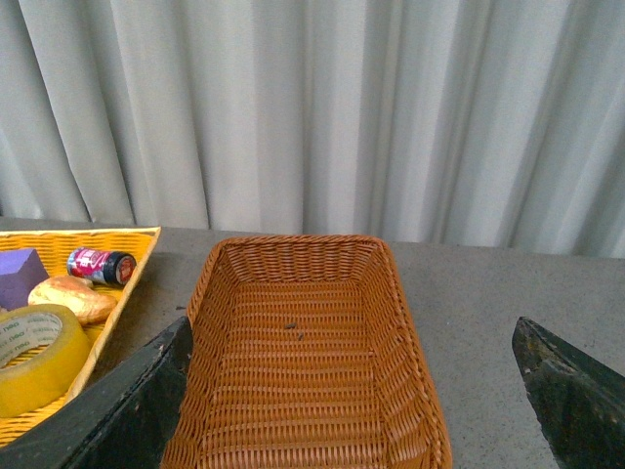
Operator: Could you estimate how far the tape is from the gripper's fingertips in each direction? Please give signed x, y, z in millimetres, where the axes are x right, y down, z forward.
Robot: -274, 114, 264
